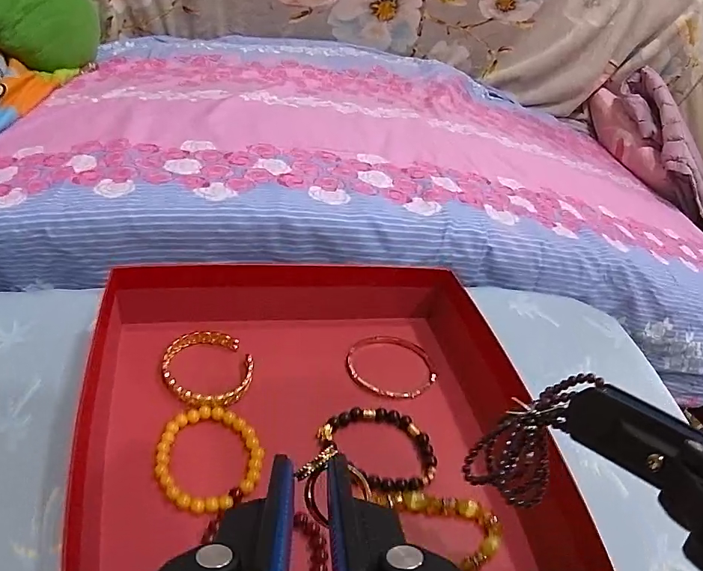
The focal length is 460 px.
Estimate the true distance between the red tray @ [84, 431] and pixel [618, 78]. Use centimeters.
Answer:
133.6
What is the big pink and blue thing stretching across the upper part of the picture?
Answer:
It is a bed covered with a floral, striped bedspread.
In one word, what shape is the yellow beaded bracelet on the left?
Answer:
Round
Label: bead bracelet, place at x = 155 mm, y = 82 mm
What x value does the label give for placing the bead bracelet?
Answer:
155 mm
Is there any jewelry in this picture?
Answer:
Yes, several pieces.
